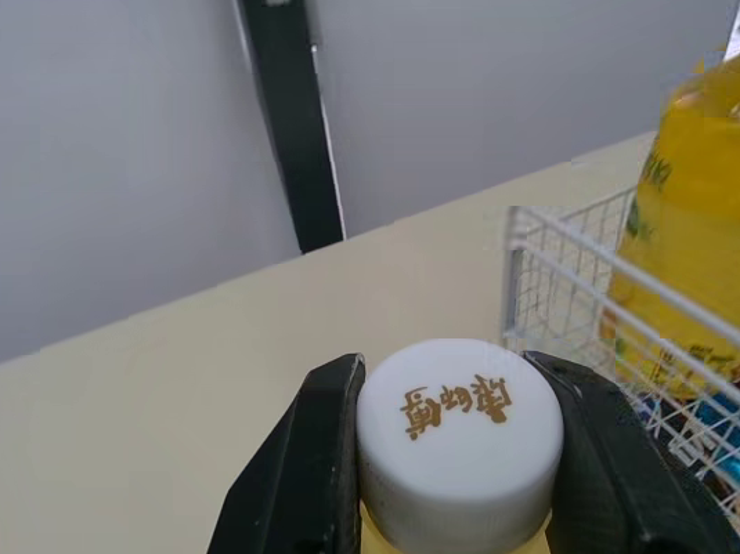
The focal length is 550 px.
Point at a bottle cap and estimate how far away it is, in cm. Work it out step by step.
Location: (459, 420)
Edges: (358, 453), (559, 453)
Span in the image = 559 - 358 = 201 px
Real span ≈ 2.8 cm
Distance from the camera = focal length · real span / span in the image = 550 · 2.8 / 201 = 7.7 cm
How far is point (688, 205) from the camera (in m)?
0.189
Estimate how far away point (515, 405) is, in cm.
7.9
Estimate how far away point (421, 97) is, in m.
0.740
